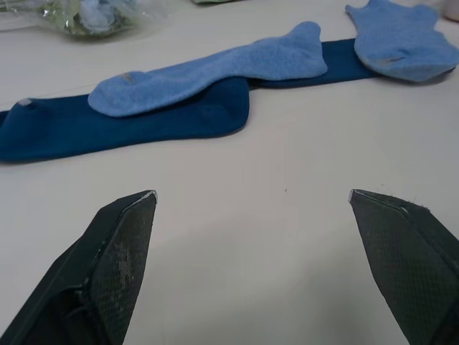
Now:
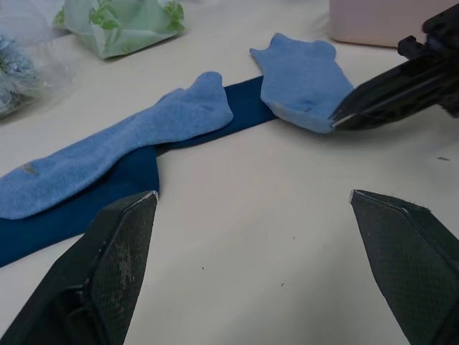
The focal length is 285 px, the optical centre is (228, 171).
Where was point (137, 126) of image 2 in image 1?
[233, 58]
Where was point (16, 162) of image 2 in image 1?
[113, 73]
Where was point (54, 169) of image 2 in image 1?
[152, 81]
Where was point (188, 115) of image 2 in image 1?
[283, 58]
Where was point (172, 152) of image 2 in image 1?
[263, 89]
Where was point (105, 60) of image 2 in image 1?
[198, 4]
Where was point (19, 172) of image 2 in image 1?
[119, 78]
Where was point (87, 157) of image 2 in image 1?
[182, 76]
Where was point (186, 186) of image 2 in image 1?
[275, 120]
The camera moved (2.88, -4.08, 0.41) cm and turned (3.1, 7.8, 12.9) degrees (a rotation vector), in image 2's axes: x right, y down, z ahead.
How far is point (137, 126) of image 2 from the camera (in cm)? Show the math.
Match in image 1: (233, 58)
Lens distortion: small
Without the rotation = (233, 58) rotated by (-3.1, -7.8, -12.9) degrees = (171, 80)
Disparity in y = 80 − 126 = -46 px
Pixels from centre = 80 − 171 = -91 px
Depth = (focal length × move down − pixels from centre × move ahead) ÷ disparity = (285 × (-4.08) − (-91) × 0.41) ÷ (-46) = (-1162.8 − (-37.31)) ÷ (-46) = -1125.49 ÷ (-46) = 24.5 cm
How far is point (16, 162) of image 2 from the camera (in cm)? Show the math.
Match in image 1: (113, 73)
Lens distortion: small
Without the rotation = (113, 73) rotated by (-3.1, -7.8, -12.9) degrees = (48, 117)
Disparity in y = 117 − 162 = -45 px
Pixels from centre = 117 − 171 = -54 px
Depth = (focal length × move down − pixels from centre × move ahead) ÷ disparity = (285 × (-4.08) − (-54) × 0.41) ÷ (-45) = (-1162.8 − (-22.14)) ÷ (-45) = -1140.66 ÷ (-45) = 25.3 cm
